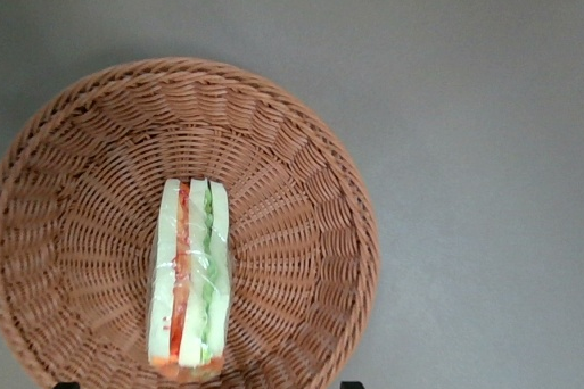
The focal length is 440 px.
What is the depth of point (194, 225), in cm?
31.2
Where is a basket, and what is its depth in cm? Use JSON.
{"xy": [68, 225], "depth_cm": 35.9}
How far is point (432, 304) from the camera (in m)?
0.384
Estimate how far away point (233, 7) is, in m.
0.340
